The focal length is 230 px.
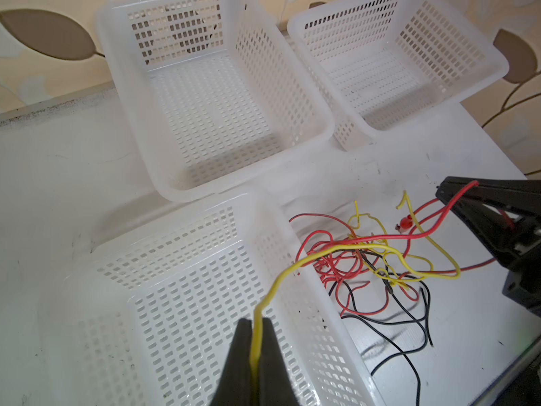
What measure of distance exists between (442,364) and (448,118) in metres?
0.448

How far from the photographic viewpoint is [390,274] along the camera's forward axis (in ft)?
1.243

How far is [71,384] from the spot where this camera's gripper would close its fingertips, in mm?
224

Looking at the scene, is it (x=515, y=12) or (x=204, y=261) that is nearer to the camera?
(x=204, y=261)

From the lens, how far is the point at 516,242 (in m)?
0.197

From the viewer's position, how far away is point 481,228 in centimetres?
21.2

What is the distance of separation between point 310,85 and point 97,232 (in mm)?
386

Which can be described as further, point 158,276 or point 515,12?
point 515,12

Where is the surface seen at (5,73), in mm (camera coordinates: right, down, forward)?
(-435, -198, 340)

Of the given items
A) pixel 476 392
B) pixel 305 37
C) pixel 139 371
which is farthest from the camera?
pixel 305 37

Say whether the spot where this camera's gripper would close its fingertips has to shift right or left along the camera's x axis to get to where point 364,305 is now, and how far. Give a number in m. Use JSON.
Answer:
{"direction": "right", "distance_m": 0.150}

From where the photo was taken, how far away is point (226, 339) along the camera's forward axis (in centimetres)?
30.7

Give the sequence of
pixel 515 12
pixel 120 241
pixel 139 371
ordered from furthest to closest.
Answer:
1. pixel 515 12
2. pixel 139 371
3. pixel 120 241

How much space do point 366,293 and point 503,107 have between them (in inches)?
20.81

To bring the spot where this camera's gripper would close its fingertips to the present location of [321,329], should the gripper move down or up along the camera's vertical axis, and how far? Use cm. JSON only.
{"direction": "down", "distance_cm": 8.3}

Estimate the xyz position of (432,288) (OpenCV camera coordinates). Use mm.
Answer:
(260, 130, 385)

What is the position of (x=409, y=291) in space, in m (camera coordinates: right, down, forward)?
(0.220, 0.132, 0.377)

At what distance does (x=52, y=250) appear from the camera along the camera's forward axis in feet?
1.013

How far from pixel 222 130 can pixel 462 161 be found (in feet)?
1.594

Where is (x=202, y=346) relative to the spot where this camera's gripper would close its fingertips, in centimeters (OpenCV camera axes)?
(-8.6, 13.0, 20.5)

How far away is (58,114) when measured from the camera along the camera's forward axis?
0.378 metres

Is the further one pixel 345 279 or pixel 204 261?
pixel 345 279

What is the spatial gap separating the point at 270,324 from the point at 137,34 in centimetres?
49.5

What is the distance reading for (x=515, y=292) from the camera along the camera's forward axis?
7.36 inches

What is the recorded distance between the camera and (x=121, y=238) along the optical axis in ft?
0.764

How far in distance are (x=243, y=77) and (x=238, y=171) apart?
0.887 ft

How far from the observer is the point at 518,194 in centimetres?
18.6
